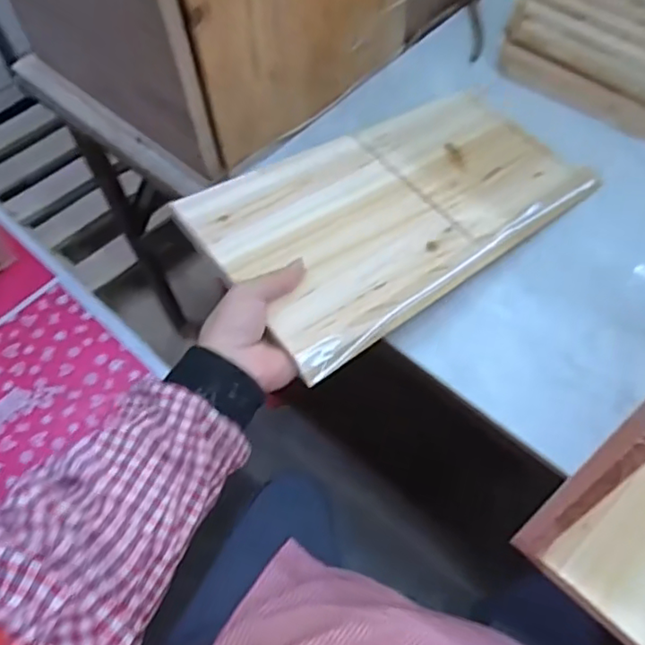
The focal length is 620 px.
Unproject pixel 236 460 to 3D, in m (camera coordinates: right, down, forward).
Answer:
(-0.058, 0.093, 0.418)

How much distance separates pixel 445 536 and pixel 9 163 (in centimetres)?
138.4

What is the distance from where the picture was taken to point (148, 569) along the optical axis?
359 millimetres

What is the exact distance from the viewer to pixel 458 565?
1.118m

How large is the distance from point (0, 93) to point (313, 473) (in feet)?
4.353

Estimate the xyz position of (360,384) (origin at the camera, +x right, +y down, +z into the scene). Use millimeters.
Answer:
(74, 121, 1193)

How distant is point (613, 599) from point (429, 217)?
0.339 m

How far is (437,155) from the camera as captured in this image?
61.6 centimetres

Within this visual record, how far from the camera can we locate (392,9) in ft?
2.282

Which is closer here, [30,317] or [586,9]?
[586,9]

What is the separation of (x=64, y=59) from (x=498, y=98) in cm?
51.8

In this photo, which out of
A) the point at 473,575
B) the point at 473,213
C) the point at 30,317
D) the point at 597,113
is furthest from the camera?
the point at 473,575

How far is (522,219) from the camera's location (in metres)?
0.579

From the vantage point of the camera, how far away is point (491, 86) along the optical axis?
0.710 metres

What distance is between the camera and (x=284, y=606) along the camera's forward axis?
0.532 meters

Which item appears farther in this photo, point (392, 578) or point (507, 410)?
point (392, 578)

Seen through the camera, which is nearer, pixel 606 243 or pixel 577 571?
pixel 577 571

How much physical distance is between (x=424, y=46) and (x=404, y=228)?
33.1 centimetres

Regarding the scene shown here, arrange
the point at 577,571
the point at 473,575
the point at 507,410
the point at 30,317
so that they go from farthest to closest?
the point at 473,575, the point at 30,317, the point at 507,410, the point at 577,571

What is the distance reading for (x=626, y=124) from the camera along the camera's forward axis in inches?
25.79

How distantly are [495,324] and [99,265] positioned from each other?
1.082 meters

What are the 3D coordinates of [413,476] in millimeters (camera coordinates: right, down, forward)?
(174, 293, 1175)

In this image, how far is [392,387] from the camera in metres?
1.195
